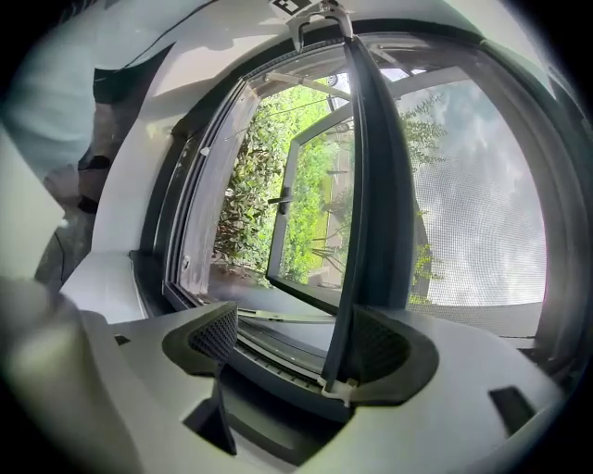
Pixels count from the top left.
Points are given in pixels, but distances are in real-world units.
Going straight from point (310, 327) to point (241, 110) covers 63cm.
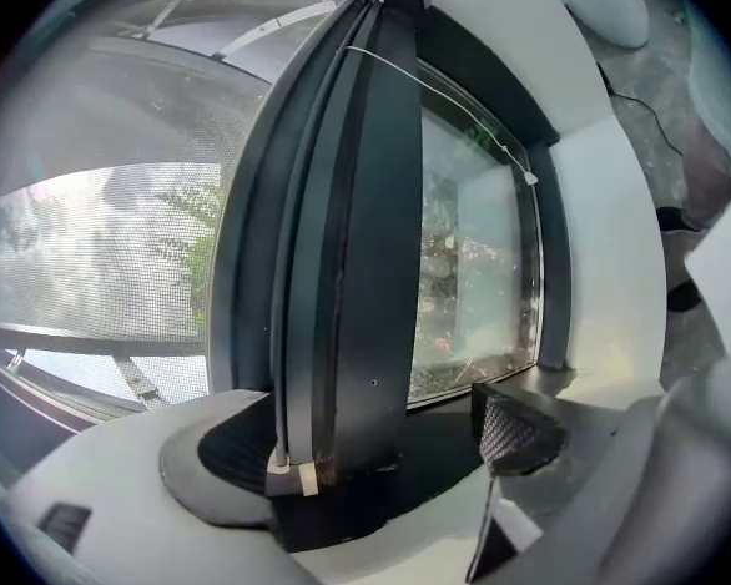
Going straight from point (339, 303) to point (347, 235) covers 4cm.
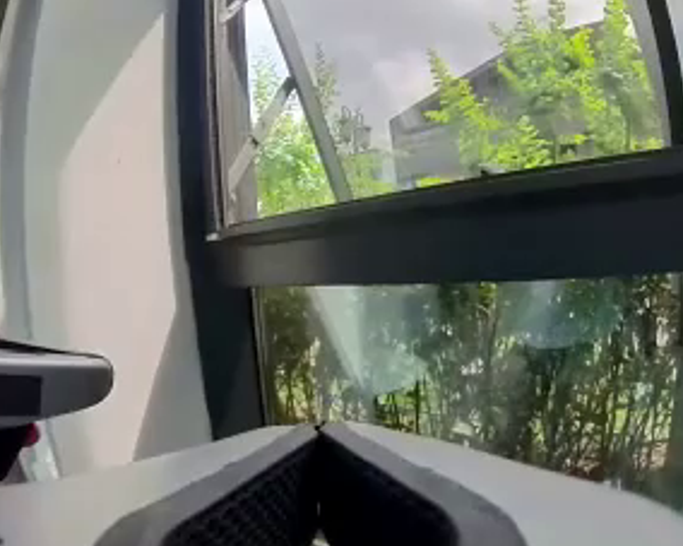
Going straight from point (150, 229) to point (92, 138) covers 16cm.
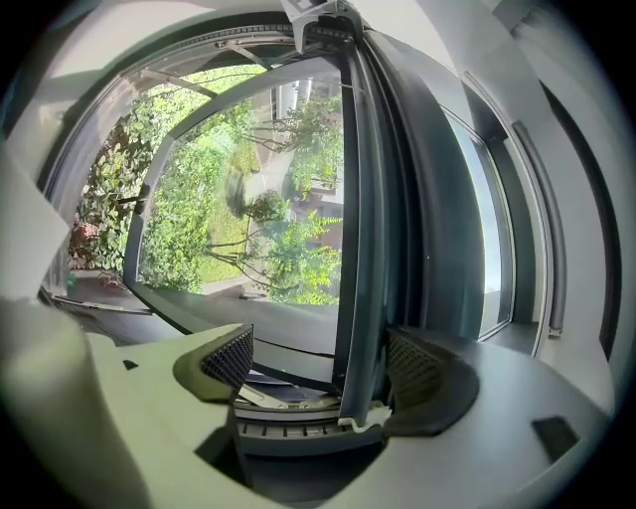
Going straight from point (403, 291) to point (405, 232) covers 4cm.
